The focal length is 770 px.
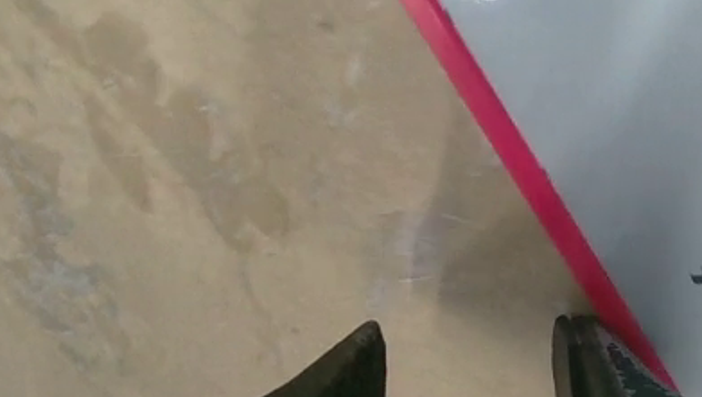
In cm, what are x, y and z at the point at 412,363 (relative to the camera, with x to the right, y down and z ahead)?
(1.4, 3.7, 17.5)

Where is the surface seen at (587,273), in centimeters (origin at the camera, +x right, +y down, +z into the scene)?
(4.4, 1.4, 13.7)

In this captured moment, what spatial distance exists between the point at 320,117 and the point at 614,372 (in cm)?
7.6

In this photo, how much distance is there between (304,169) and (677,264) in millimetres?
77

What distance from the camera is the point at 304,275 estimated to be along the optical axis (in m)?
0.179

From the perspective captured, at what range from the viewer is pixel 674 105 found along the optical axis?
0.113 metres

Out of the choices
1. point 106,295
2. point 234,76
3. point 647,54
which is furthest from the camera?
point 106,295

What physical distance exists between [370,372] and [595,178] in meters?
0.049

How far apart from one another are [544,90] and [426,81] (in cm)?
2.2

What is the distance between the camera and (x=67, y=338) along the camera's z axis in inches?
9.68

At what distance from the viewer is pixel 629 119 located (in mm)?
118

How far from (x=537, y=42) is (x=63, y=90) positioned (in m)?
0.115

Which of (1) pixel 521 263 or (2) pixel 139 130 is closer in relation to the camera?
(1) pixel 521 263

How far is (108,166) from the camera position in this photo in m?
0.195

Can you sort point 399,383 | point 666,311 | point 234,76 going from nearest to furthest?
point 666,311 → point 234,76 → point 399,383

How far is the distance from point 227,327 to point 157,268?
2.3 cm

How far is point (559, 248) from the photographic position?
0.453 feet

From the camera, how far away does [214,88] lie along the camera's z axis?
0.165 meters

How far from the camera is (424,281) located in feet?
0.526

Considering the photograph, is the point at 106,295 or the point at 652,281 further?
the point at 106,295

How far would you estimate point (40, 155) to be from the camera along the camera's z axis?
0.678 feet

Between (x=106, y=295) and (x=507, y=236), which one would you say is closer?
(x=507, y=236)

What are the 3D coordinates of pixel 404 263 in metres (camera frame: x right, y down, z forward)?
(0.012, 0.013, 0.161)
